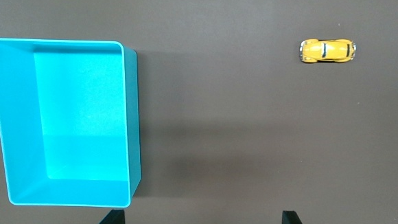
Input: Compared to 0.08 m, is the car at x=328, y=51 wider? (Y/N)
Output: N
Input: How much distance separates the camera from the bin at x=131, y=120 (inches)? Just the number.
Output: 20.6
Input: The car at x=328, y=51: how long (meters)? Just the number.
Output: 0.116
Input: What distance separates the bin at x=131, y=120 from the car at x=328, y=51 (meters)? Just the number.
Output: 0.417
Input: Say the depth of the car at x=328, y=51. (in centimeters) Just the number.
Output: 53.4
